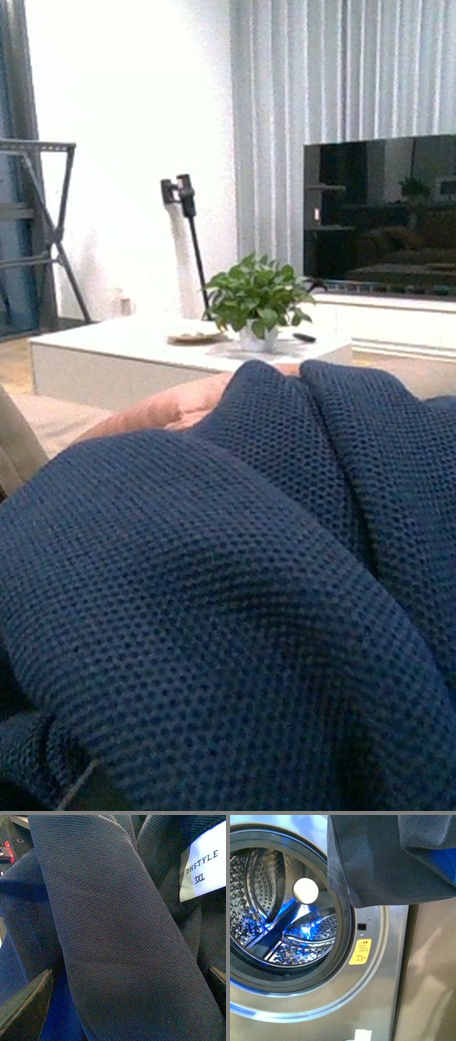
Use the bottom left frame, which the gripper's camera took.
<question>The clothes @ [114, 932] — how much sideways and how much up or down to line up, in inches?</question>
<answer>0.2 left, 1.2 up</answer>
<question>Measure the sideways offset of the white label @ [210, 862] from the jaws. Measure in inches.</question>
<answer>1.3 right</answer>
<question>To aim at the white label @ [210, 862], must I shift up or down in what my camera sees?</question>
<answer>up</answer>
